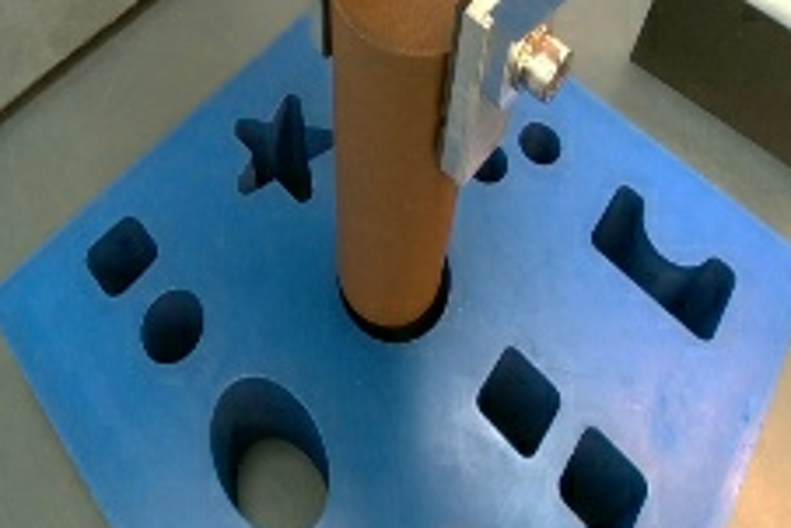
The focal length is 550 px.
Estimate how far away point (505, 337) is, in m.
0.201
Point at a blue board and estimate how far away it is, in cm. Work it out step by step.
Location: (565, 452)
Edges: (9, 281), (753, 435)
Span in the image = √((753 - 9)² + (435 - 281)²) = 760 px
Real span ≈ 27.3 cm
Distance from the camera = focal length × real span / span in the image = 550 × 27.3 / 760 = 19.8 cm
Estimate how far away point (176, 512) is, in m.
0.172
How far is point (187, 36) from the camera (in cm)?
34.4
